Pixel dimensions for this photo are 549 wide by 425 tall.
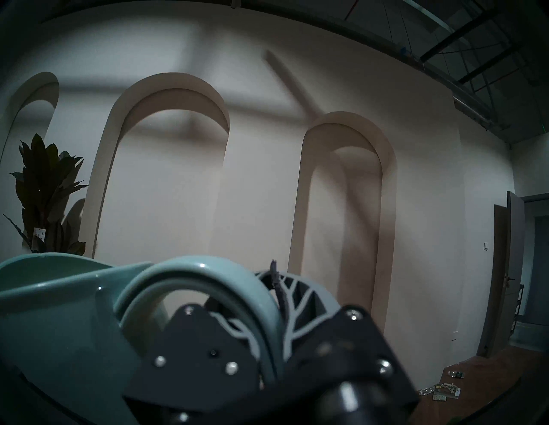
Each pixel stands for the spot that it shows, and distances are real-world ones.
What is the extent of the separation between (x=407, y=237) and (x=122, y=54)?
2.526 m

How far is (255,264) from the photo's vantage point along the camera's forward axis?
4.140ft

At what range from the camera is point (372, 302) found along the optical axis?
5.191 ft

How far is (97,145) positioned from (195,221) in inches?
30.75

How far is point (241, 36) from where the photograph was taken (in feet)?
4.683

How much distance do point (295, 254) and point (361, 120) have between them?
46.38 inches

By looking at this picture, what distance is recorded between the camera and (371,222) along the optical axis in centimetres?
168.3

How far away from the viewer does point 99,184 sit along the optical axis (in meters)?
1.218

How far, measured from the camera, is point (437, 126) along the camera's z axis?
1.765 m

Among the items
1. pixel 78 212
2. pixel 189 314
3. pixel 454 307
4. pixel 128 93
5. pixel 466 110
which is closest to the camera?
pixel 189 314

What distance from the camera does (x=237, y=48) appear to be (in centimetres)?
140.8

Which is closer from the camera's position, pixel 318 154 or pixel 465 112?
pixel 318 154

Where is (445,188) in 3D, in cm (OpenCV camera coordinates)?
(155.9, -20.7, 167.7)

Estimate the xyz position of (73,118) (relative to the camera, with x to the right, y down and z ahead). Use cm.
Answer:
(-131.0, -61.4, 110.3)

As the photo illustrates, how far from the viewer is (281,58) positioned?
4.822ft

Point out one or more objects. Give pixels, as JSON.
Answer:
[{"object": "handle", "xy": [208, 276]}]

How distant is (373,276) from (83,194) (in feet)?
6.997

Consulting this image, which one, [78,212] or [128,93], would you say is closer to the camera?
[78,212]
